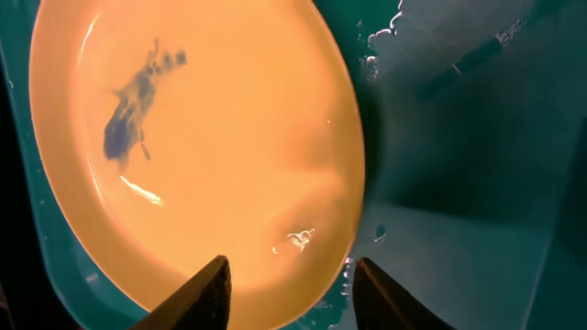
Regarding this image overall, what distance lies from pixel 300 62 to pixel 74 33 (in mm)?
128

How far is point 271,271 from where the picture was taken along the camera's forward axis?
145mm

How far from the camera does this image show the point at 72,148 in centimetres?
17.9

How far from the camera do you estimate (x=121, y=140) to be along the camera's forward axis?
6.56 inches

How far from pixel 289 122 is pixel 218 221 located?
66mm

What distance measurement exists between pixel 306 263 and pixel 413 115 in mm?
77

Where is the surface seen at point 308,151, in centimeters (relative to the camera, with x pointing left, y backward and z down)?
(-0.7, -12.4, -0.5)

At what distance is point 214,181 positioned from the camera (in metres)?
0.15

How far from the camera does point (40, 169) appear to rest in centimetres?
19.5

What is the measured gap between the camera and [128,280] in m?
0.17

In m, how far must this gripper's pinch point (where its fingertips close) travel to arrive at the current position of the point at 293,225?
0.04

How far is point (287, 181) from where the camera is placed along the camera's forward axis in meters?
0.13

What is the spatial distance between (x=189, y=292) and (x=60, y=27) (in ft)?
0.53

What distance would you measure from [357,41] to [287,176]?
0.198ft

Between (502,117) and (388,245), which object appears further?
(388,245)

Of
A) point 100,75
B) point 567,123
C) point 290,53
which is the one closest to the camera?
point 567,123

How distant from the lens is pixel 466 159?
0.337ft

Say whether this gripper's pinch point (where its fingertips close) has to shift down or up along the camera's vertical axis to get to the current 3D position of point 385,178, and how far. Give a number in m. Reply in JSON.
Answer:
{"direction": "up", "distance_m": 0.029}

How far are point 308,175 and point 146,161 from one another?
0.10 metres

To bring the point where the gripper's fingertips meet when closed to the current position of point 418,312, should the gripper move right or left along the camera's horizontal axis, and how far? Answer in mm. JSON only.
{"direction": "right", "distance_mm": 26}

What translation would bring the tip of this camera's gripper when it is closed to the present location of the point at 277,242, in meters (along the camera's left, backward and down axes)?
(0.006, -0.045, 0.002)

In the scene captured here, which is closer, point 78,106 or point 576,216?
point 576,216

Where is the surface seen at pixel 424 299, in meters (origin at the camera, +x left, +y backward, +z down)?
(-0.054, -0.120, 0.055)

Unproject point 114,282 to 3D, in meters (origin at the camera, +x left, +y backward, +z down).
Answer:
(0.102, -0.170, 0.069)

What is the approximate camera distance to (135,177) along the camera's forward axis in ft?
0.56

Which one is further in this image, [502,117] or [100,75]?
[100,75]

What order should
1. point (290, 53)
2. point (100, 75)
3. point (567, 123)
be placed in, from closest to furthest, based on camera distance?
point (567, 123), point (290, 53), point (100, 75)
